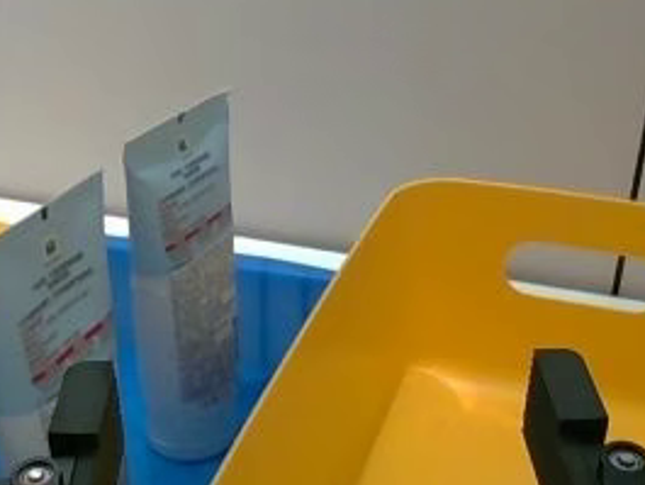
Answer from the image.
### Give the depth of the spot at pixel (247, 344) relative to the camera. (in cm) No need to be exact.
about 49 centimeters

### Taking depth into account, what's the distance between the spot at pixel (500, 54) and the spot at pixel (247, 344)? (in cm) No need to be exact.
about 23 centimeters

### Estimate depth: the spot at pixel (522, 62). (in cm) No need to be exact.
about 57 centimeters

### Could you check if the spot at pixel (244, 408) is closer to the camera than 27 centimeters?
nope

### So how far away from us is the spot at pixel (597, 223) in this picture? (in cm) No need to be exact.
about 42 centimeters

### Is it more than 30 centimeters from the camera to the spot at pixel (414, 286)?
yep

